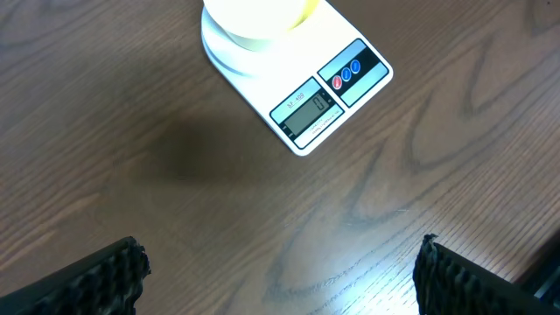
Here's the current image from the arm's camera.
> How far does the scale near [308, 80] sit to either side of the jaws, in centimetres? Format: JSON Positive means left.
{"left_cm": -3.0}
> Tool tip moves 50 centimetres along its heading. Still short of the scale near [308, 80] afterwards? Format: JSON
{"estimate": false}
